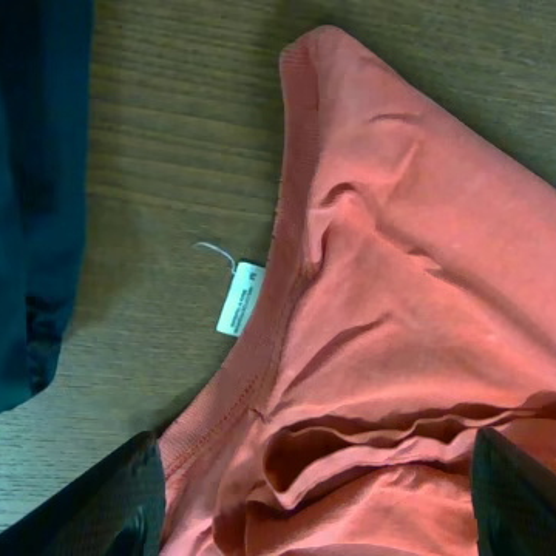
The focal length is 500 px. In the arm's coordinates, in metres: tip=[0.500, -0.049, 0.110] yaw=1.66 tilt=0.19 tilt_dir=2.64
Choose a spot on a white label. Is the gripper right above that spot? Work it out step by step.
White label: pixel (249, 277)
Where the gripper would land: (291, 282)
Gap right in the image ~ -0.017 m
Gap up in the image ~ 0.001 m
Image right, in the arm's axes = (cos(yaw), sin(yaw)) = (cos(1.66), sin(1.66)) = (-0.089, 0.996)
Image up, in the arm's axes = (-sin(yaw), cos(yaw)) = (-0.996, -0.089)
Move = gap right * image right + gap up * image up = -0.017 * (-0.089, 0.996) + 0.001 * (-0.996, -0.089) = (0.001, -0.017) m
Goal = tip + move = (0.500, -0.049) + (0.001, -0.017) = (0.501, -0.066) m
Length of the move = sqrt(0.001**2 + (-0.017)**2) = 0.017 m
Lined up (within 0.02 m)? 0.017 < 0.02, so yes
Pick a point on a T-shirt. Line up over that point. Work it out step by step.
T-shirt: pixel (462, 311)
Where the gripper would land: (291, 282)
Gap right in the image ~ 0.072 m
Gap up in the image ~ -0.014 m
Image right, in the arm's axes = (cos(yaw), sin(yaw)) = (cos(1.66), sin(1.66)) = (-0.089, 0.996)
Image up, in the arm's axes = (-sin(yaw), cos(yaw)) = (-0.996, -0.089)
Move = gap right * image right + gap up * image up = 0.072 * (-0.089, 0.996) + (-0.014) * (-0.996, -0.089) = (0.008, 0.073) m
Goal = tip + move = (0.500, -0.049) + (0.008, 0.073) = (0.508, 0.024) m
Length of the move = sqrt(0.008**2 + 0.073**2) = 0.073 m
Lined up before the move (within 0.02 m)? 0.073 >= 0.02, so no
